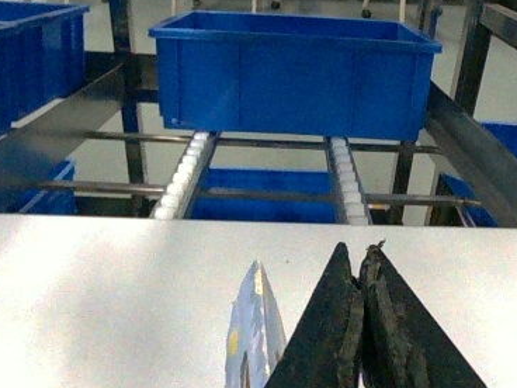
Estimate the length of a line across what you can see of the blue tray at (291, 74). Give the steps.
Physical size: about 44.2 cm
Endpoints: (158, 68), (429, 81)
Size in the image = sqrt((429 - 158)^2 + (81 - 68)^2) = 271 px
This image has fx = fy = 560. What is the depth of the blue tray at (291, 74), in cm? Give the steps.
Distance = focal length * physical size / size in the image = 560 * 44.2 / 271 = 91.3 cm
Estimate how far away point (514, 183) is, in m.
0.724
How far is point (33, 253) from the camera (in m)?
0.478
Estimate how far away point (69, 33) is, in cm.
111.5
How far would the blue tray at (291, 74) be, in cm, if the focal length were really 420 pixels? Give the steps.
Distance = focal length * physical size / size in the image = 420 * 44.2 / 271 = 68.5 cm
